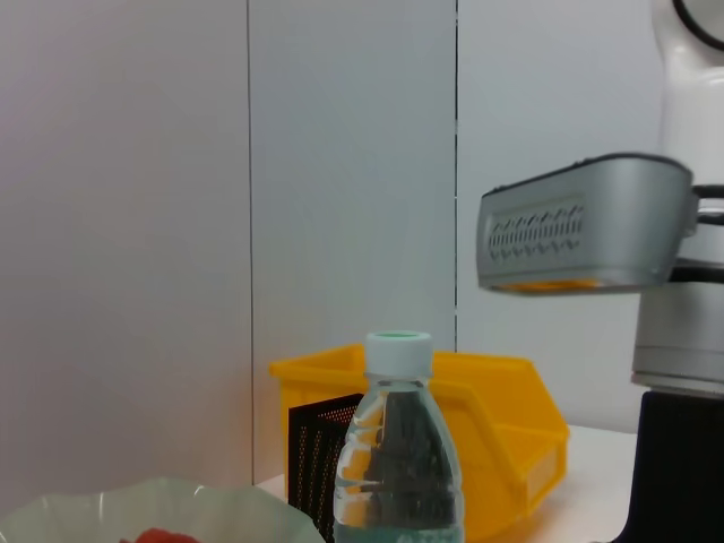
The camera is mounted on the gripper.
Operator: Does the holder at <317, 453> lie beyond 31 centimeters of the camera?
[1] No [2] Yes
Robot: 2
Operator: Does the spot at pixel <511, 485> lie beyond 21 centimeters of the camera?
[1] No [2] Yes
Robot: 2
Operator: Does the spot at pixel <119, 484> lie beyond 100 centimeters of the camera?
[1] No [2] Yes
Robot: 1
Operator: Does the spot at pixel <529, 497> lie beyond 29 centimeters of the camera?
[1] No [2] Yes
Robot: 2
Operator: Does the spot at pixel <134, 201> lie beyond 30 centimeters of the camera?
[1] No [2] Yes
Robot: 2
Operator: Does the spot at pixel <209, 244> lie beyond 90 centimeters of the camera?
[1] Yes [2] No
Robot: 2
